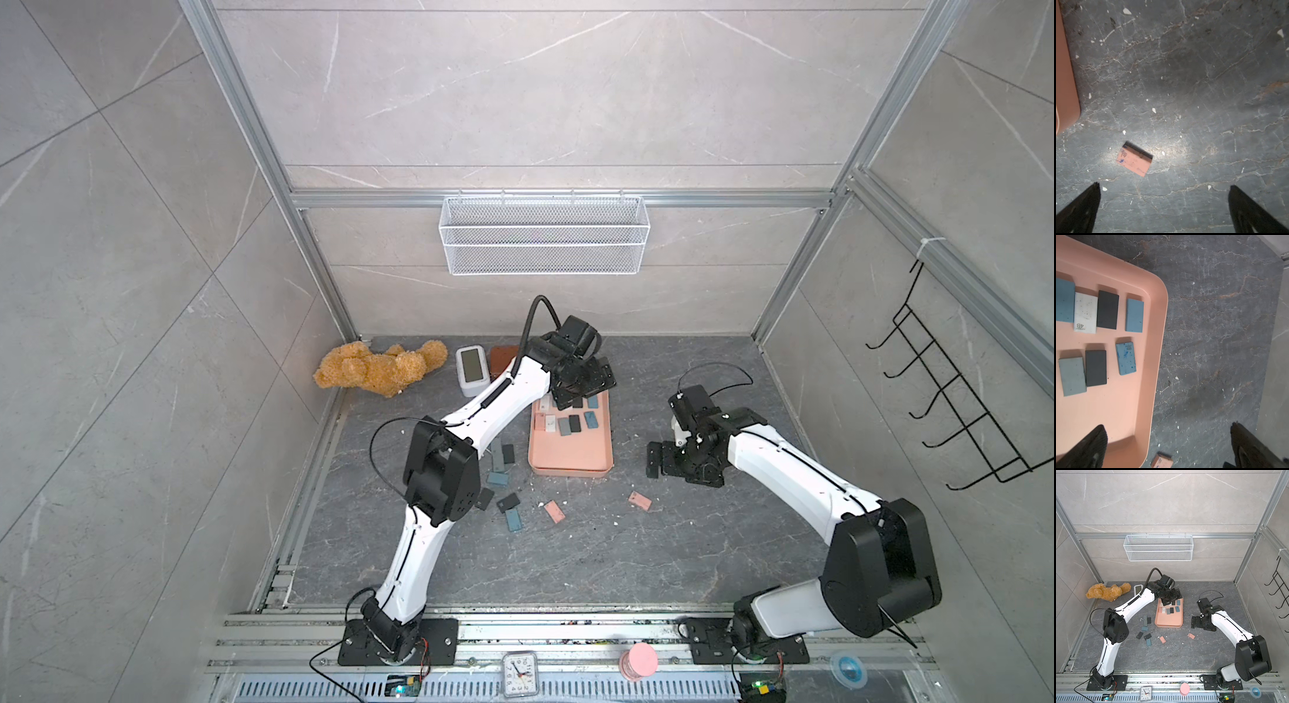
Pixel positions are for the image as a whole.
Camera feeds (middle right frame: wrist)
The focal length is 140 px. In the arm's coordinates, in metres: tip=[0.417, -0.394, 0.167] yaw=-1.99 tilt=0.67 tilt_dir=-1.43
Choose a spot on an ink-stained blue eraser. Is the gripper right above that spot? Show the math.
Ink-stained blue eraser: pixel (1125, 359)
Where the gripper would land: (1117, 379)
Gap right in the picture ≈ 0.011 m
Gap up in the picture ≈ 0.030 m
Picture right, in the arm's axes = (cos(yaw), sin(yaw)) = (cos(-1.99), sin(-1.99)) = (-0.407, -0.913)
Picture up, in the arm's axes = (-sin(yaw), cos(yaw)) = (0.913, -0.407)
Move = gap right * picture right + gap up * picture up = 0.011 * (-0.407, -0.913) + 0.030 * (0.913, -0.407) = (0.023, -0.022) m
Target = tip + move = (0.417, -0.394) + (0.023, -0.022) = (0.440, -0.416) m
Distance to move = sqrt(0.023^2 + (-0.022)^2) = 0.032 m
Lined up (within 0.02 m)? 0.032 >= 0.02, so no
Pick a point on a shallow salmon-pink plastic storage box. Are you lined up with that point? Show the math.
Shallow salmon-pink plastic storage box: pixel (1067, 419)
Where the gripper would land: (1117, 379)
Gap right in the picture ≈ -0.065 m
Gap up in the picture ≈ -0.041 m
Picture right, in the arm's axes = (cos(yaw), sin(yaw)) = (cos(-1.99), sin(-1.99)) = (-0.407, -0.913)
Picture up, in the arm's axes = (-sin(yaw), cos(yaw)) = (0.913, -0.407)
Move = gap right * picture right + gap up * picture up = -0.065 * (-0.407, -0.913) + (-0.041) * (0.913, -0.407) = (-0.011, 0.076) m
Target = tip + move = (0.417, -0.394) + (-0.011, 0.076) = (0.406, -0.318) m
Distance to move = sqrt((-0.011)^2 + 0.076^2) = 0.077 m
Lined up (within 0.02 m)? 0.077 >= 0.02, so no
